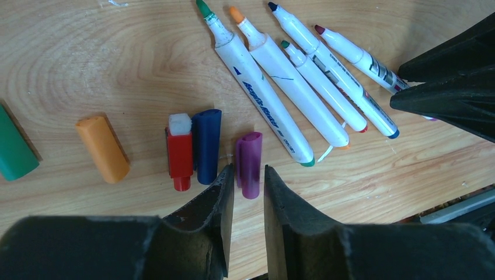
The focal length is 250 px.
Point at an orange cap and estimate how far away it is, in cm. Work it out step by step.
Position in the image: (91, 128)
Edge pixels: (87, 119), (121, 179)
Apparent size = sqrt((121 - 87)**2 + (179 - 119)**2) = 69 px
Real size ~ 3.1 cm
Depth = focal length * real size / apparent size = 250 * 3.1 / 69 = 11.2 cm
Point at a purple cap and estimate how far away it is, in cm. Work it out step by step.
Position in the image: (248, 145)
Edge pixels: (236, 165), (260, 165)
Apparent size = 260 - 236 = 24 px
Real size ~ 1.4 cm
Depth = focal length * real size / apparent size = 250 * 1.4 / 24 = 14.6 cm
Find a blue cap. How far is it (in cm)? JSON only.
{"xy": [206, 119], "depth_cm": 12.4}
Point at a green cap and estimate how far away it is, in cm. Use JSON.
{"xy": [19, 163], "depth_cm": 10.4}
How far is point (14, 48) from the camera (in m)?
0.10
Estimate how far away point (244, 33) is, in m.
0.12
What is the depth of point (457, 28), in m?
0.17
